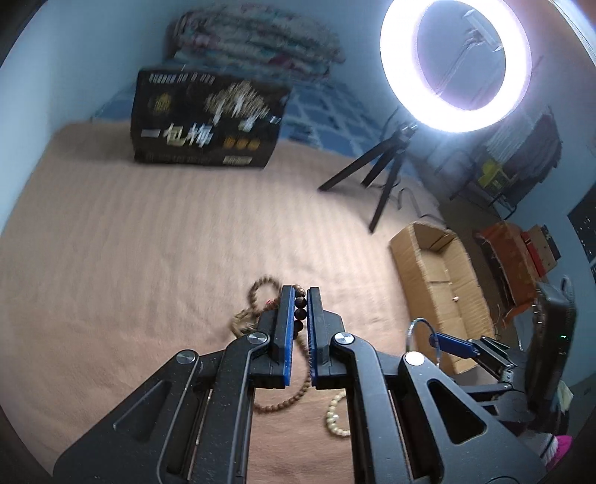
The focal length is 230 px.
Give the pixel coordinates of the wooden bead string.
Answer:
(301, 310)

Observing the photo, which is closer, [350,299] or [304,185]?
[350,299]

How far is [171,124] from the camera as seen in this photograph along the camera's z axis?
26.7 centimetres

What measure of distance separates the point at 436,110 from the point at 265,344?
36.9 cm

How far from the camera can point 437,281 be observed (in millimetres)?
383

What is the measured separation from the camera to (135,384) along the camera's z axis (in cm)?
14.3

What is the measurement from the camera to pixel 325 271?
1.026ft

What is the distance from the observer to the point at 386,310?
308 mm

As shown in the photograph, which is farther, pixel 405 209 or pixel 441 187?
pixel 441 187

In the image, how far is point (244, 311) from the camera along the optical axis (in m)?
0.24

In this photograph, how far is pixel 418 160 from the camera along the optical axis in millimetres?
1816

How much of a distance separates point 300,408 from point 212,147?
0.37 meters

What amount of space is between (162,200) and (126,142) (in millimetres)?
174

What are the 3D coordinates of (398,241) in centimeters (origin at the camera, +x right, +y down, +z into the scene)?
(17.0, 1.1, 36.8)

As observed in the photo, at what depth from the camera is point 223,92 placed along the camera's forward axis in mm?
268

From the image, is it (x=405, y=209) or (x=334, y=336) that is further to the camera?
(x=405, y=209)

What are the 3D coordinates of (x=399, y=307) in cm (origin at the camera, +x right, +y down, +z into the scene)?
(15.6, 11.3, 32.1)

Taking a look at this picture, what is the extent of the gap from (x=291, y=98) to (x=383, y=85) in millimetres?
1090
